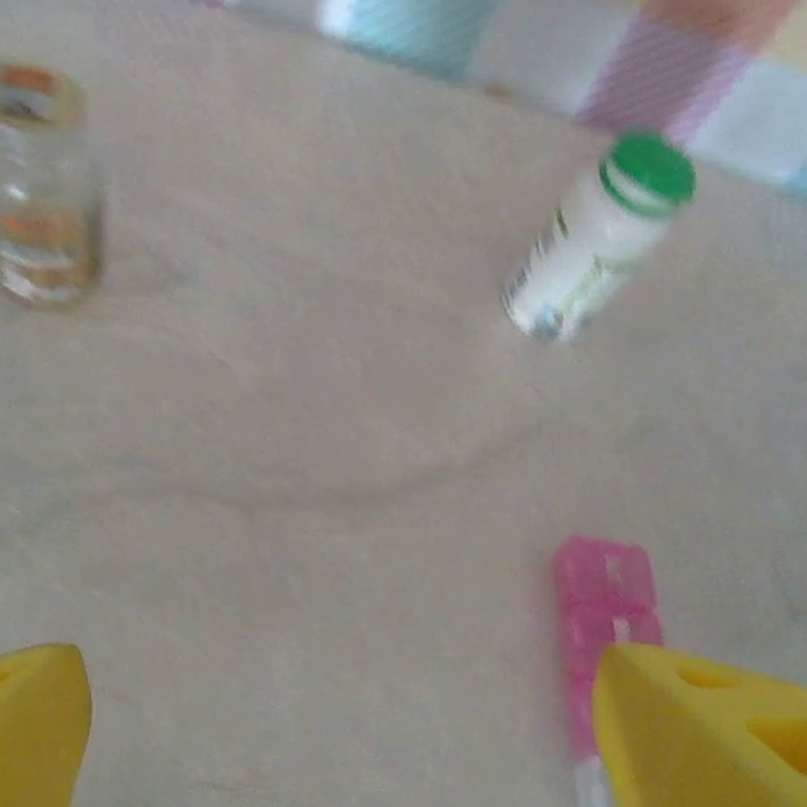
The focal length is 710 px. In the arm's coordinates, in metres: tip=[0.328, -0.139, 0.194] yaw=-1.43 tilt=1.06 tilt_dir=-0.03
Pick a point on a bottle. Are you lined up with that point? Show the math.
Bottle: pixel (614, 217)
Spot straight below the gripper: (192, 797)
Gap right in the image ≈ 0.153 m
Gap up in the image ≈ 0.226 m
Image right, in the arm's axes = (cos(yaw), sin(yaw)) = (cos(-1.43), sin(-1.43)) = (0.140, -0.990)
Image up, in the arm's axes = (-sin(yaw), cos(yaw)) = (0.990, 0.140)
Move = gap right · image right + gap up · image up = 0.153 · (0.140, -0.990) + 0.226 · (0.990, 0.140) = (0.245, -0.120) m
New position = tip + move = (0.328, -0.139) + (0.245, -0.120) = (0.573, -0.259) m
Length of the move = √(0.245² + (-0.120)²) = 0.273 m
Lined up (within 0.02 m)? 0.273 ≥ 0.02, so no
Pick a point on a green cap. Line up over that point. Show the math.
Green cap: pixel (645, 160)
Spot straight below the gripper: (192, 797)
Gap right in the image ≈ 0.159 m
Gap up in the image ≈ 0.241 m
Image right, in the arm's axes = (cos(yaw), sin(yaw)) = (cos(-1.43), sin(-1.43)) = (0.140, -0.990)
Image up, in the arm's axes = (-sin(yaw), cos(yaw)) = (0.990, 0.140)
Move = gap right · image right + gap up · image up = 0.159 · (0.140, -0.990) + 0.241 · (0.990, 0.140) = (0.261, -0.124) m
New position = tip + move = (0.328, -0.139) + (0.261, -0.124) = (0.589, -0.263) m
Length of the move = √(0.261² + (-0.124)²) = 0.289 m
Already lined up (within 0.02 m)? 0.289 ≥ 0.02, so no
